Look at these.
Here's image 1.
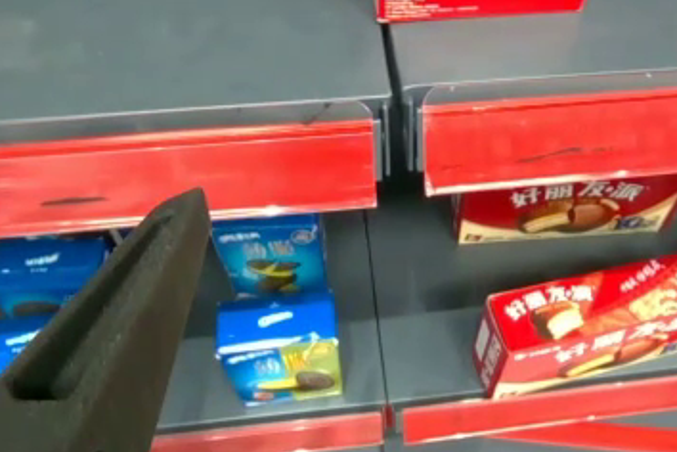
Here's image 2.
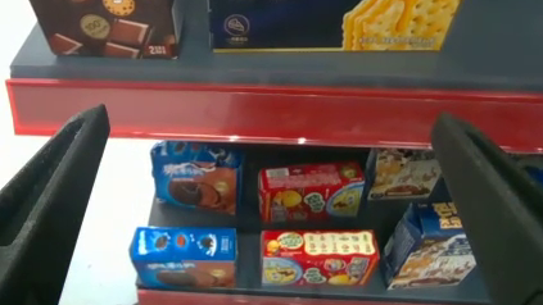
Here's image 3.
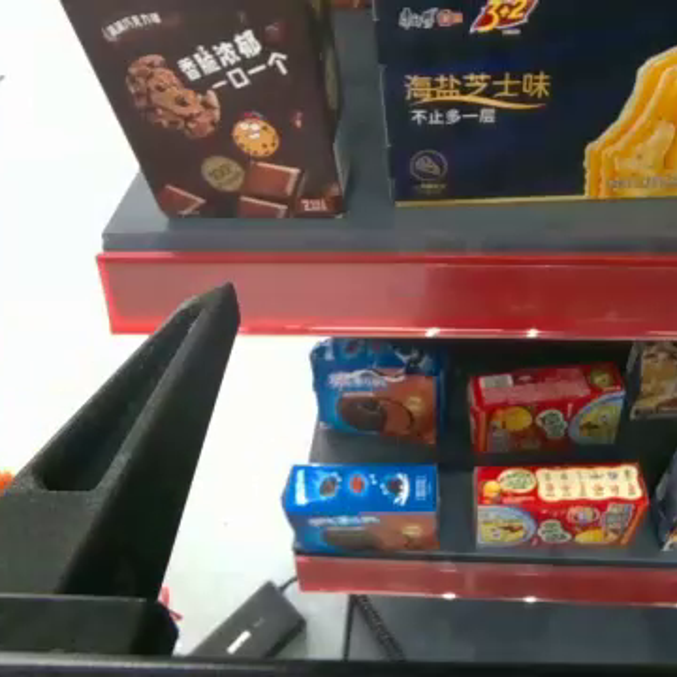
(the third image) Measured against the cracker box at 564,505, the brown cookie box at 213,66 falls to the left in the image.
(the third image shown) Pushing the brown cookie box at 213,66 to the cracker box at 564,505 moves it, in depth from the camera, farther
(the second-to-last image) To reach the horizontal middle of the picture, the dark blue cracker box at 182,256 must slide right.
